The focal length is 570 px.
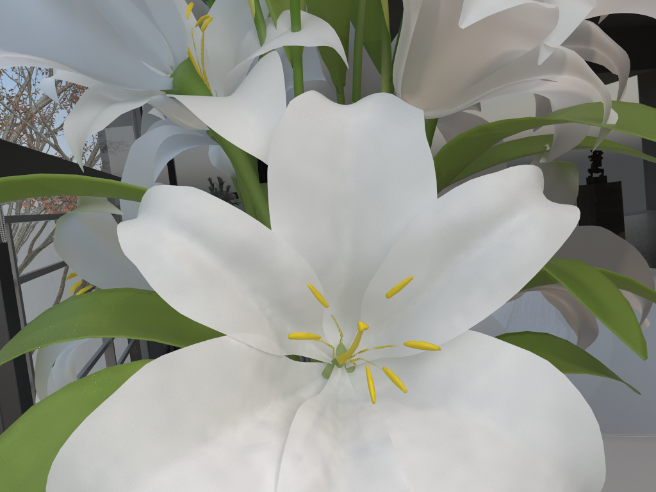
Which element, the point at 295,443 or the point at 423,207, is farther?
the point at 423,207

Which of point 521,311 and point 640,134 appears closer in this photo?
point 640,134

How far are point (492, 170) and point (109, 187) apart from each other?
282mm

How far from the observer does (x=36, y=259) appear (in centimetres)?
176

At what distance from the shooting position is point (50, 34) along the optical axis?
24cm

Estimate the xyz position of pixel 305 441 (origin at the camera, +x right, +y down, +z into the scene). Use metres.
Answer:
(-0.01, 0.07, 0.21)

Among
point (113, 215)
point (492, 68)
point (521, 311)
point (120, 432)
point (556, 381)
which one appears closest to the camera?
point (120, 432)

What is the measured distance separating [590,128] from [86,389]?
4.42m

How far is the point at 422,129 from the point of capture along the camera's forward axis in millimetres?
238

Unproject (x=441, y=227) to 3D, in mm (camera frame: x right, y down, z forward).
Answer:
(44, -5, 222)

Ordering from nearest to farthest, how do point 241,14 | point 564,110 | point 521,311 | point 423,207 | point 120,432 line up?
1. point 120,432
2. point 423,207
3. point 564,110
4. point 241,14
5. point 521,311

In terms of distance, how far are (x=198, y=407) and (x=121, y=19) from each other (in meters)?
0.17

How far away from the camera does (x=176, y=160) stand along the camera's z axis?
354 centimetres

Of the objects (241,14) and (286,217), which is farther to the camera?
(241,14)

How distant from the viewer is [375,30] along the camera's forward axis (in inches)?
15.8

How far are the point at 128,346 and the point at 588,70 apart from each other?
374cm

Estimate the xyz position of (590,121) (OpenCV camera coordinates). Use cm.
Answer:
(12, -5, 25)

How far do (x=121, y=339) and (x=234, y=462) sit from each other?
8.18ft

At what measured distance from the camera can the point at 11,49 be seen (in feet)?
0.78

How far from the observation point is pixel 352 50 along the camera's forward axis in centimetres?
47

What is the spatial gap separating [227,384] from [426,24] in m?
0.18

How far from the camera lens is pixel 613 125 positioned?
239 mm

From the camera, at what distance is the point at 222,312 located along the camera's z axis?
22 cm
